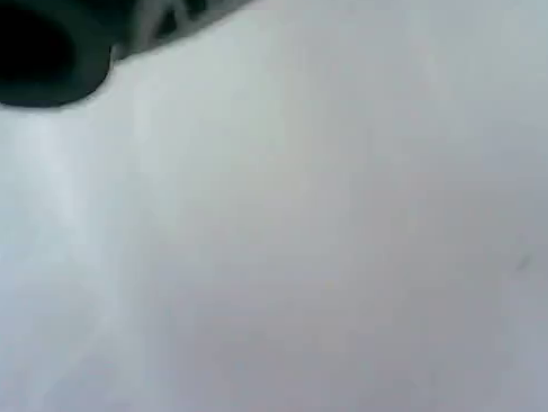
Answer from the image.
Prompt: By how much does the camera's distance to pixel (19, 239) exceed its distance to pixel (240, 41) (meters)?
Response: 0.035 metres

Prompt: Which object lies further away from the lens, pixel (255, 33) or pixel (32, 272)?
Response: Pixel (32, 272)

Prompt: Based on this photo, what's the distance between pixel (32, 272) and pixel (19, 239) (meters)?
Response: 0.018 metres

